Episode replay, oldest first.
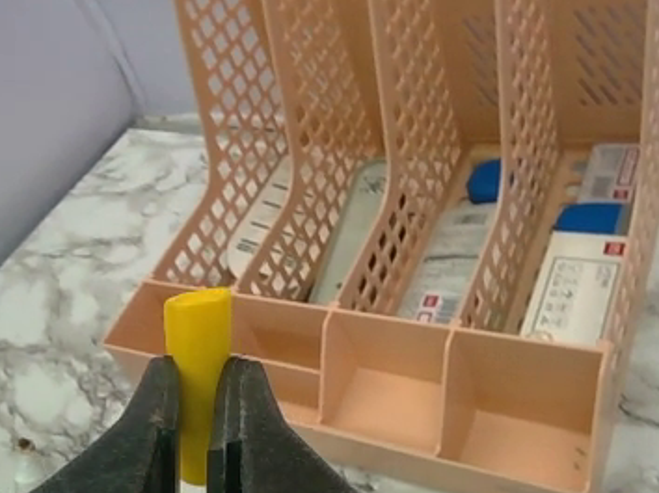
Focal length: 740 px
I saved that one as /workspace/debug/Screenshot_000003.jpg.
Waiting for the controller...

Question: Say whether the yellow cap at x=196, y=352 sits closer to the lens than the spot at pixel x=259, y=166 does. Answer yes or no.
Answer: yes

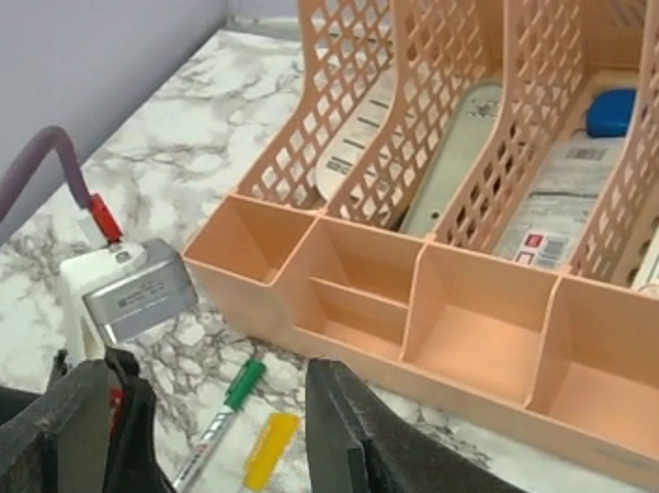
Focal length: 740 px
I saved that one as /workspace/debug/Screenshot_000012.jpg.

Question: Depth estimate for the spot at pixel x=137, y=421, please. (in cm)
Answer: about 29.1 centimeters

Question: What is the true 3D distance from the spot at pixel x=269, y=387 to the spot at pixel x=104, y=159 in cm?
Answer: about 38.3 centimeters

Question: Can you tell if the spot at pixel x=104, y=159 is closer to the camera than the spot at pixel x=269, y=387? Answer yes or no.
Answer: no

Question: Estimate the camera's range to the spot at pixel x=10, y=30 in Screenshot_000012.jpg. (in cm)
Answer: about 71.1 centimeters

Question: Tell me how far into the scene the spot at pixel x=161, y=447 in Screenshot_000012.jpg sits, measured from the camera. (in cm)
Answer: about 51.4 centimeters

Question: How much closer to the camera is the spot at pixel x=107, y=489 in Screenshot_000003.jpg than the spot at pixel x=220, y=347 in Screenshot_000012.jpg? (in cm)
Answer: 48.2 centimeters

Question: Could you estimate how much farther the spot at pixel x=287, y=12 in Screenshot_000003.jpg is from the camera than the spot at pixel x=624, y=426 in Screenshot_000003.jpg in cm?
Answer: about 9.0 centimeters

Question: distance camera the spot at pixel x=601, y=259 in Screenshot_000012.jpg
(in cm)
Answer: about 46.5 centimeters

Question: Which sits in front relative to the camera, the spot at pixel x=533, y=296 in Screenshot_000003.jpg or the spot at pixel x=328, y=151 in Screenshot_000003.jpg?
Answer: the spot at pixel x=533, y=296 in Screenshot_000003.jpg

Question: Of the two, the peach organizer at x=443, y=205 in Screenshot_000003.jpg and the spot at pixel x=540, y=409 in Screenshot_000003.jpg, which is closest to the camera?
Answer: the spot at pixel x=540, y=409 in Screenshot_000003.jpg

